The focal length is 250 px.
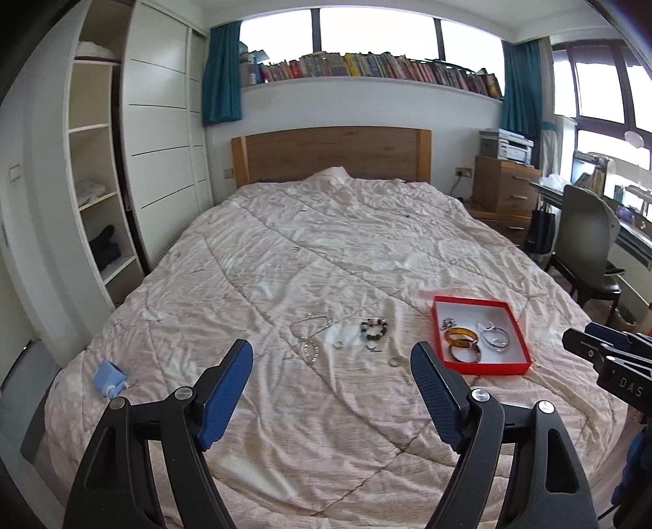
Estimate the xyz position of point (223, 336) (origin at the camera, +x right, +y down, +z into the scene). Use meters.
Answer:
(-0.233, 0.129, 0.497)

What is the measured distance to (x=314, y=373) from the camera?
1.405ft

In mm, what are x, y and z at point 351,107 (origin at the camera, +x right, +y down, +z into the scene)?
(155, -1293, 1600)

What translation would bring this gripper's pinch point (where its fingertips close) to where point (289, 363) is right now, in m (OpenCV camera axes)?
(-0.078, 0.128, 0.315)

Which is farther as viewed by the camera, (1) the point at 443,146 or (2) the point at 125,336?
(1) the point at 443,146

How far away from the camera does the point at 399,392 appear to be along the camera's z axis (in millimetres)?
388

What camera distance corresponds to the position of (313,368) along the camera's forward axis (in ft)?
1.443

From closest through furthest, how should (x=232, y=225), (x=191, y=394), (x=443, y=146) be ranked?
(x=191, y=394), (x=232, y=225), (x=443, y=146)

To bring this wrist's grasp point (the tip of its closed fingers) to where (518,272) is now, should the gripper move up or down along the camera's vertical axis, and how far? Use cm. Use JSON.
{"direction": "up", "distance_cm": 4.7}

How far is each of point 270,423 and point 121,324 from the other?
1.751 ft

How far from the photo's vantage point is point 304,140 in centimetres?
169.1

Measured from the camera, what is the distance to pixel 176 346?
0.469 meters

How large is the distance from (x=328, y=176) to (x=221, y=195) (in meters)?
1.062

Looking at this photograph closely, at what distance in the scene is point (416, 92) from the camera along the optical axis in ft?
4.930

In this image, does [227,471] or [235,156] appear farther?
[235,156]

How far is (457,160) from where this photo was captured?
5.791 ft

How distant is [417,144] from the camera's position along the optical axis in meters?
1.671

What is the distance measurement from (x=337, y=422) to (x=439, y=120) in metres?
2.132

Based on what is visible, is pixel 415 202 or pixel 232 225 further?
pixel 415 202

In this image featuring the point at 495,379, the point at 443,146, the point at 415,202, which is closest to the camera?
the point at 495,379

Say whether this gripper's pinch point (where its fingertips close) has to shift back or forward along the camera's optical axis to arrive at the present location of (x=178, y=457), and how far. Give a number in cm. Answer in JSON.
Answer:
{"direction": "back", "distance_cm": 8.7}

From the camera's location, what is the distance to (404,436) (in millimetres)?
317

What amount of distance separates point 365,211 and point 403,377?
37.76 inches

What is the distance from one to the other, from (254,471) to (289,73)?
2.234 metres

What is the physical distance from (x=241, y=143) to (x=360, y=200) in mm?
1119

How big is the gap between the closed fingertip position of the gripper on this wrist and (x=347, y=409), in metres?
0.303

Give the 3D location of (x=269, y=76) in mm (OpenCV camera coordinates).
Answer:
(-489, -1586, 1474)
